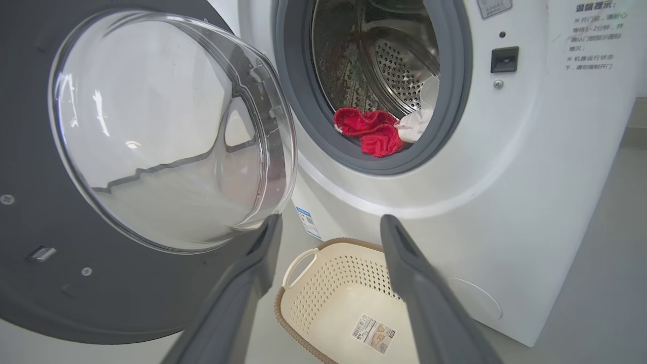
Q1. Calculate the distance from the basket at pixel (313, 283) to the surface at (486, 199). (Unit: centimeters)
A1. 36.7 centimeters.

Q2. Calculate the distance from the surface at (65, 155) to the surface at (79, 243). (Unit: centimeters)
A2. 6.9 centimeters.

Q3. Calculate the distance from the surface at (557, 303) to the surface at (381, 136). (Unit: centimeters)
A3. 32.9 centimeters.

